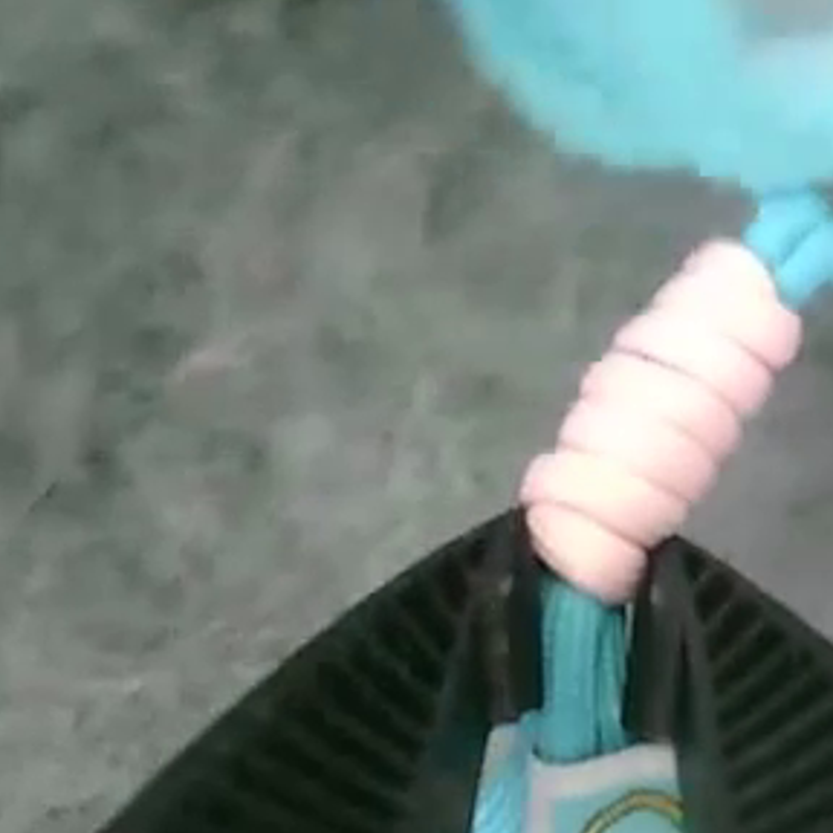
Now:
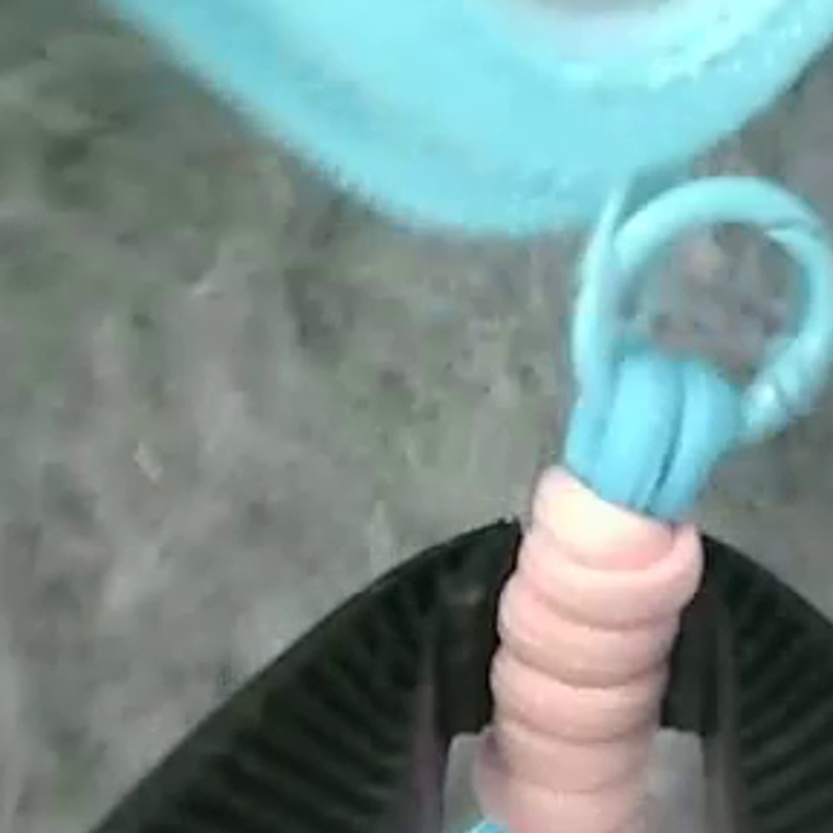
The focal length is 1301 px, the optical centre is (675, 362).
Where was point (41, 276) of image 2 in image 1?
[250, 76]
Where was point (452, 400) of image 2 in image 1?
[530, 302]
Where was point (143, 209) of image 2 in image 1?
[356, 59]
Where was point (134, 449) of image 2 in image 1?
[263, 241]
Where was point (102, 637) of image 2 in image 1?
[169, 377]
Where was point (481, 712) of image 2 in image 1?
on the gripper
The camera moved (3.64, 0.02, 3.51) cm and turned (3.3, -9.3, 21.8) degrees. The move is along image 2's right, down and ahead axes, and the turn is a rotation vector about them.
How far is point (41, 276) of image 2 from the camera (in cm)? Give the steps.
Same point in image 1: (250, 76)
Lens distortion: small
With the camera's turn undone = (250, 76) rotated by (-3.3, 9.3, -21.8) degrees = (414, 293)
Parallax in x = 414 - 41 = 373 px
Pixels from centre = 414 - 675 = -261 px
Depth = (focal length · move right - pixels from centre · move ahead) / parallax = (1301 · 3.64 - (-261) · 3.51) / 373 = (4735.64 - (-916.11)) / 373 = 5651.75 / 373 = 15.2 cm
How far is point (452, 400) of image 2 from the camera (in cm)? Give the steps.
Same point in image 1: (530, 302)
Lens distortion: small
With the camera's turn undone = (530, 302) rotated by (-3.3, 9.3, -21.8) degrees = (739, 394)
Parallax in x = 739 - 452 = 287 px
Pixels from centre = 739 - 675 = 64 px
Depth = (focal length · move right - pixels from centre · move ahead) / parallax = (1301 · 3.64 - 64 · 3.51) / 287 = (4735.64 - 224.64) / 287 = 4511 / 287 = 15.7 cm
